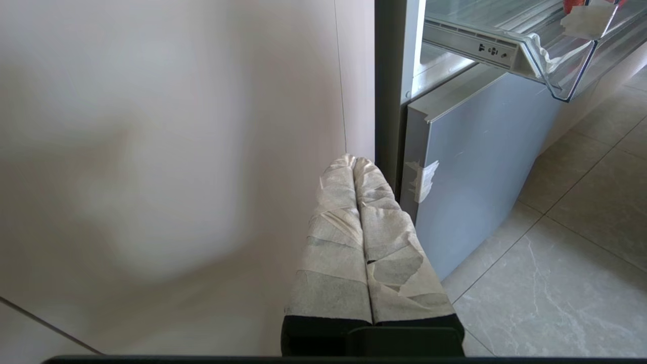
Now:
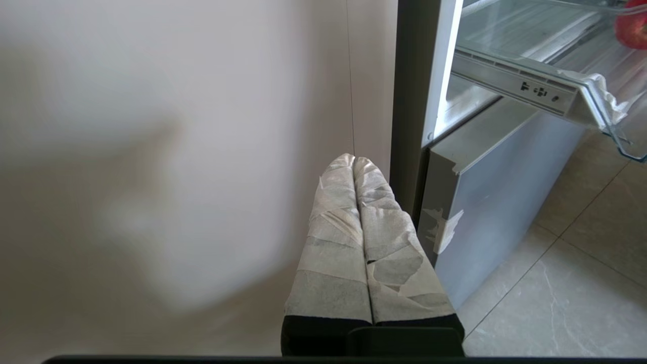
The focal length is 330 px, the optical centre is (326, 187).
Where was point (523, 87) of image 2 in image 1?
[481, 48]
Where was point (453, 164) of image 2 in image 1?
[425, 115]
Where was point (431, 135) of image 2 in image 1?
[409, 94]
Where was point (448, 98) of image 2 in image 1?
[422, 62]
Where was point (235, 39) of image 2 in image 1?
out of view
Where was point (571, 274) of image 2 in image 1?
[554, 247]
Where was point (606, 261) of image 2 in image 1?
[587, 235]
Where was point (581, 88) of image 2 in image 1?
[520, 44]
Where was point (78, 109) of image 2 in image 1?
[144, 38]
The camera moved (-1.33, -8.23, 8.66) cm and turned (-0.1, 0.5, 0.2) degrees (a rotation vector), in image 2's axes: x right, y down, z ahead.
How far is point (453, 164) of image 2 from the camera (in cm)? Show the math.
Match in image 1: (425, 115)
Lens distortion: small
With the camera's turn undone = (425, 115) rotated by (0.1, -0.5, -0.2) degrees = (422, 114)
Shift in y = 114 − 164 = -50 px
Pixels from centre = 114 − 187 = -73 px
Depth = (focal length × move down − pixels from centre × move ahead) ÷ shift = (330 × (-8.23) − (-73) × 8.66) ÷ (-50) = (-2715.9 − (-632.18)) ÷ (-50) = -2083.72 ÷ (-50) = 41.7 cm
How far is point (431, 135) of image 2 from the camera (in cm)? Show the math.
Match in image 1: (409, 94)
Lens distortion: small
With the camera's turn undone = (409, 94) rotated by (0.1, -0.5, -0.2) degrees = (406, 93)
Shift in y = 93 − 135 = -42 px
Pixels from centre = 93 − 187 = -94 px
Depth = (focal length × move down − pixels from centre × move ahead) ÷ shift = (330 × (-8.23) − (-94) × 8.66) ÷ (-42) = (-2715.9 − (-814.04)) ÷ (-42) = -1901.86 ÷ (-42) = 45.3 cm
